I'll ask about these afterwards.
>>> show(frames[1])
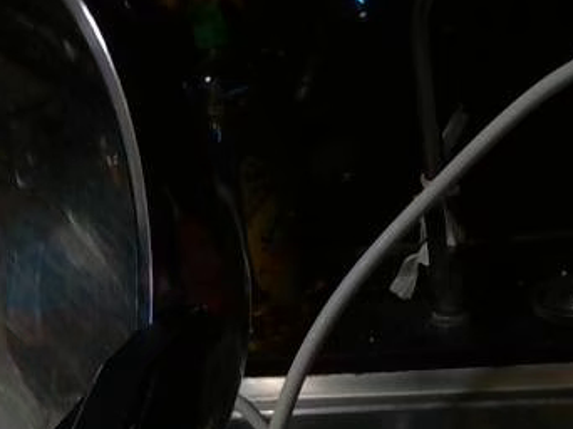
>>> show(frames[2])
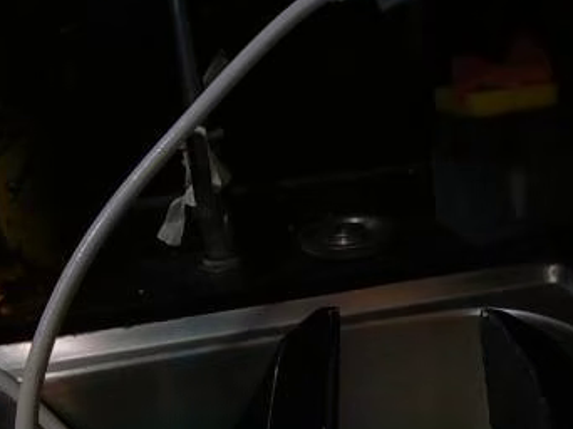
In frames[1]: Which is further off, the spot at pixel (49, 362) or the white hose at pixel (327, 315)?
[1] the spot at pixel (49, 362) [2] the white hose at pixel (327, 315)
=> 2
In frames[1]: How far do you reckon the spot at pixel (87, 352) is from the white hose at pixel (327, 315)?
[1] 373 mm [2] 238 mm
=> 2
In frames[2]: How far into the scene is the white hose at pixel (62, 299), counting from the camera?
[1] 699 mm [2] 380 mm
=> 2
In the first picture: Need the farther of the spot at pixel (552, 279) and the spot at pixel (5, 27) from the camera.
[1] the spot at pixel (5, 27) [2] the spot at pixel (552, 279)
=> 2
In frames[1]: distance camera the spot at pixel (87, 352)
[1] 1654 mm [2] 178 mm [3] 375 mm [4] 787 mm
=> 2
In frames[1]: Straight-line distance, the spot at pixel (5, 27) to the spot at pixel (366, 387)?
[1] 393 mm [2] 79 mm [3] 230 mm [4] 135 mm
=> 1
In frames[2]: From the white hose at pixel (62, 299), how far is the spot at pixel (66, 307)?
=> 5 mm.
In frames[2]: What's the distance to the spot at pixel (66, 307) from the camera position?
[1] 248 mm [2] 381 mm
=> 2
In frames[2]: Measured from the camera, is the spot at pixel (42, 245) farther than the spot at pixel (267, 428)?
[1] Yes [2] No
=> 1
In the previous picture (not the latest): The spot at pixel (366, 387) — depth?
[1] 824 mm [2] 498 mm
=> 2
